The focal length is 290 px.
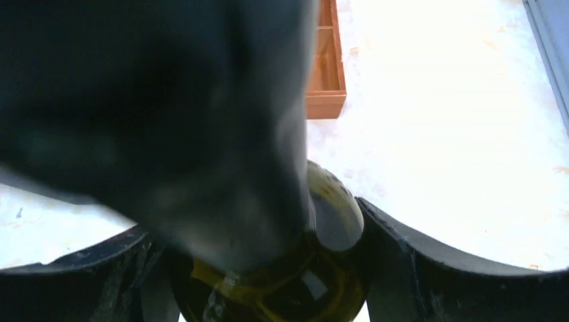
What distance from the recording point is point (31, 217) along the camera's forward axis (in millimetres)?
294

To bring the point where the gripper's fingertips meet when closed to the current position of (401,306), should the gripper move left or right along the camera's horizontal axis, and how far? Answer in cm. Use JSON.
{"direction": "right", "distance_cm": 3.9}

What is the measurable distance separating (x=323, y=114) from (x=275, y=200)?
26.2 centimetres

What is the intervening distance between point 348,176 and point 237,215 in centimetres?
25.6

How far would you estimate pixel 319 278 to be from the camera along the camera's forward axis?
0.09 m

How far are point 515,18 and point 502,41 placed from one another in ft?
0.16

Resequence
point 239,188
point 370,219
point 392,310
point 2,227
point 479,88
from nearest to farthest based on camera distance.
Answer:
1. point 239,188
2. point 392,310
3. point 370,219
4. point 2,227
5. point 479,88

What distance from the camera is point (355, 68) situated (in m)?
0.36

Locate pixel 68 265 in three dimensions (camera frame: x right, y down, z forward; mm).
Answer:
(-49, 23, 65)

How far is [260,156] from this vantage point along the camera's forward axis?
2.51 inches

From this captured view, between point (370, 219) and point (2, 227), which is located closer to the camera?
point (370, 219)

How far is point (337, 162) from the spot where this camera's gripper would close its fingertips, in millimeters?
181

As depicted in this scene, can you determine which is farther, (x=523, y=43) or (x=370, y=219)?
(x=523, y=43)

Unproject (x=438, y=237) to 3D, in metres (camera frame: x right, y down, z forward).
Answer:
(0.156, 0.075, 0.293)

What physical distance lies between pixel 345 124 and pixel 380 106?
50 millimetres

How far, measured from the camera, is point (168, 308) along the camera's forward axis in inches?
3.93

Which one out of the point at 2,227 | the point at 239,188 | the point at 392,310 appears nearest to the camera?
the point at 239,188

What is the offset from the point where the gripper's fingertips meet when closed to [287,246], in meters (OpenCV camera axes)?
(0.005, 0.005, -0.059)

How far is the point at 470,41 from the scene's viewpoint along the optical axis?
0.38m

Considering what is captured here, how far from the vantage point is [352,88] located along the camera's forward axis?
350mm

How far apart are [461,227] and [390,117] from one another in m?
0.14

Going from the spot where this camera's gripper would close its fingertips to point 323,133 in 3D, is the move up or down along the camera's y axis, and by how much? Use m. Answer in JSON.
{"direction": "up", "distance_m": 0.054}

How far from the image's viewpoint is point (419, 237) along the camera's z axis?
0.306 ft

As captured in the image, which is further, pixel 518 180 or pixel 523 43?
pixel 523 43

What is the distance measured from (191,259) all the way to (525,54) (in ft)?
1.55

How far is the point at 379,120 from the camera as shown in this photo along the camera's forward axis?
1.103ft

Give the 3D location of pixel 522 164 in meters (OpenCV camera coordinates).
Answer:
(0.266, 0.001, 0.321)
